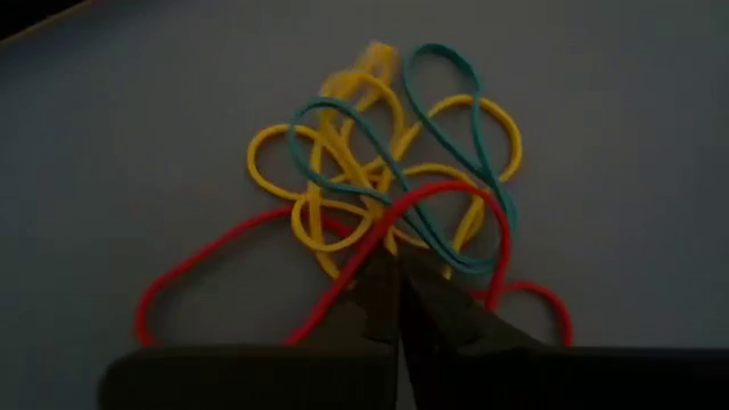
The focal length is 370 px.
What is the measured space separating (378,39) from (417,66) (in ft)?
0.05

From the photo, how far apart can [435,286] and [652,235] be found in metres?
0.09

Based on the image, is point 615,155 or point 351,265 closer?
point 351,265

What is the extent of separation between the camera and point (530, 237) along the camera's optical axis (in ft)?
0.36

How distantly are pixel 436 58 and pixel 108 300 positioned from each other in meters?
0.11

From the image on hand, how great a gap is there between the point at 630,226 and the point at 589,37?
2.70 inches

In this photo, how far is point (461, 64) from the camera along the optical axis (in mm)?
118

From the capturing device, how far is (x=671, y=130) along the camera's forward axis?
129 millimetres

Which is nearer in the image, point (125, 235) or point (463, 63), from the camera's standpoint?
point (125, 235)

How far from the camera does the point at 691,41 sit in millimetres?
139

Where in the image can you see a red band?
(228, 279)

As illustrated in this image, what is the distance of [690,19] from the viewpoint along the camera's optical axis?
5.56 inches

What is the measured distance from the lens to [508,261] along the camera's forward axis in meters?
0.11

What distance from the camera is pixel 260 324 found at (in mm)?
94

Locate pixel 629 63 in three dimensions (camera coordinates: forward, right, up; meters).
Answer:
(0.132, 0.095, 0.052)

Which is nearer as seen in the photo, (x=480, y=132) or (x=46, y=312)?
(x=46, y=312)

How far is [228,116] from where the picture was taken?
102 mm

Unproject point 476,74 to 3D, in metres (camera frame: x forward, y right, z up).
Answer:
(0.119, 0.035, 0.043)
